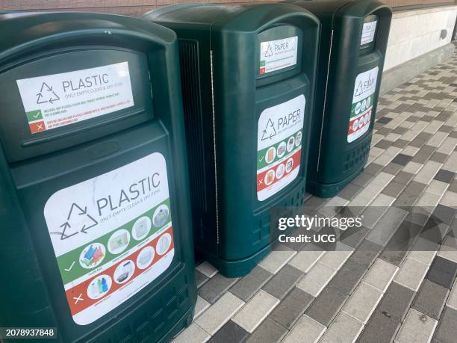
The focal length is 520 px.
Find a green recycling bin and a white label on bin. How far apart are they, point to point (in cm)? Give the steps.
Green recycling bin: pixel (243, 120), depth ≈ 186.1 cm
White label on bin: pixel (111, 236), depth ≈ 154.8 cm
Offset across the image ≈ 55.6 cm
Depth offset = 186.1 - 154.8 = 31.3 cm
Straight-line distance = √(offset across the image² + depth offset²) = √(55.6² + 31.3²) = 63.8 cm
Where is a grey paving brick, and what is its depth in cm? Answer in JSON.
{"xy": [291, 308], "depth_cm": 201.6}
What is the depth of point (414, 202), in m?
2.719
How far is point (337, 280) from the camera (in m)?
2.156
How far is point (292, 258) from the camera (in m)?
2.293
